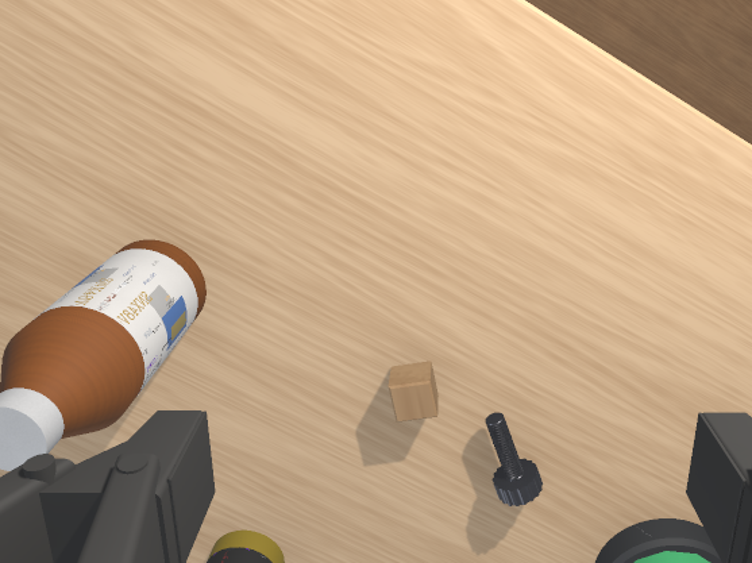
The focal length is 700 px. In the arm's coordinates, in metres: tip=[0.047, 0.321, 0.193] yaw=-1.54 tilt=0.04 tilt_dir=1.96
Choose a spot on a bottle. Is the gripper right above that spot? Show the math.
Bottle: pixel (95, 349)
Where the gripper would land: (453, 152)
Error right in the image ≈ -0.152 m
Error up in the image ≈ -0.063 m
Image right, in the arm's axes = (cos(yaw), sin(yaw)) = (cos(-1.54), sin(-1.54)) = (0.031, -1.000)
Image up, in the arm's axes = (-sin(yaw), cos(yaw)) = (1.000, 0.031)
Move = error right · image right + error up · image up = -0.152 · (0.031, -1.000) + (-0.063) · (1.000, 0.031) = (-0.068, 0.150) m
New position = tip + move = (0.047, 0.321) + (-0.068, 0.150) = (-0.021, 0.471) m
Distance to move = √((-0.068)² + 0.150²) = 0.165 m
Lined up (within 0.02 m)? 0.165 ≥ 0.02, so no
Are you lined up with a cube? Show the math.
Cube: pixel (413, 392)
Where the gripper would land: (453, 152)
Error right in the image ≈ -0.020 m
Error up in the image ≈ -0.133 m
Image right, in the arm's axes = (cos(yaw), sin(yaw)) = (cos(-1.54), sin(-1.54)) = (0.031, -1.000)
Image up, in the arm's axes = (-sin(yaw), cos(yaw)) = (1.000, 0.031)
Move = error right · image right + error up · image up = -0.020 · (0.031, -1.000) + (-0.133) · (1.000, 0.031) = (-0.134, 0.016) m
New position = tip + move = (0.047, 0.321) + (-0.134, 0.016) = (-0.087, 0.337) m
Distance to move = √((-0.134)² + 0.016²) = 0.135 m
Lined up (within 0.02 m)? 0.135 ≥ 0.02, so no
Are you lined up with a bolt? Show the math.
Bolt: pixel (513, 470)
Where the gripper would land: (453, 152)
Error right in the image ≈ 0.040 m
Error up in the image ≈ -0.189 m
Image right, in the arm's axes = (cos(yaw), sin(yaw)) = (cos(-1.54), sin(-1.54)) = (0.031, -1.000)
Image up, in the arm's axes = (-sin(yaw), cos(yaw)) = (1.000, 0.031)
Move = error right · image right + error up · image up = 0.040 · (0.031, -1.000) + (-0.189) · (1.000, 0.031) = (-0.188, -0.046) m
New position = tip + move = (0.047, 0.321) + (-0.188, -0.046) = (-0.141, 0.275) m
Distance to move = √((-0.188)² + (-0.046)²) = 0.194 m
Lined up (within 0.02 m)? 0.194 ≥ 0.02, so no
